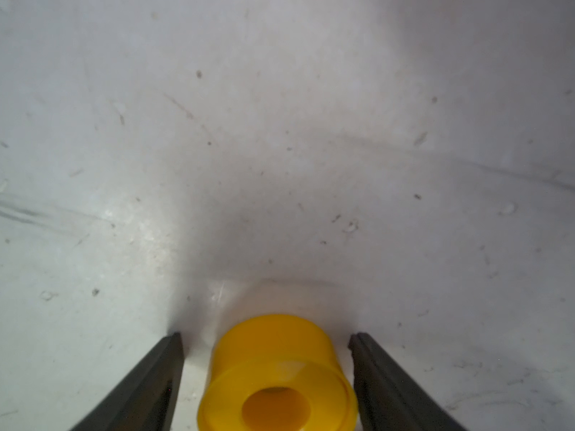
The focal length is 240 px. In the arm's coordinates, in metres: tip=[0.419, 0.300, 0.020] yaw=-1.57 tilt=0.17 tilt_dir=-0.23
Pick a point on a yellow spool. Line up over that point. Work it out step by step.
Yellow spool: pixel (286, 373)
Where the gripper would land: (263, 348)
Gap right in the image: about 0.007 m
Gap up in the image: about 0.005 m (measured in the arm's xy plane; from this camera angle, the point appears below the landing spot)
Image right, in the arm's axes = (cos(yaw), sin(yaw)) = (cos(-1.57), sin(-1.57)) = (0.001, -1.000)
Image up, in the arm's axes = (-sin(yaw), cos(yaw)) = (1.000, 0.001)
Move = gap right * image right + gap up * image up = 0.007 * (0.001, -1.000) + 0.005 * (1.000, 0.001) = (0.005, -0.007) m
New position = tip + move = (0.419, 0.300) + (0.005, -0.007) = (0.424, 0.293) m
Length of the move = sqrt(0.005^2 + (-0.007)^2) = 0.009 m
Lined up to begin with (within 0.02 m)? 0.009 < 0.02, so yes
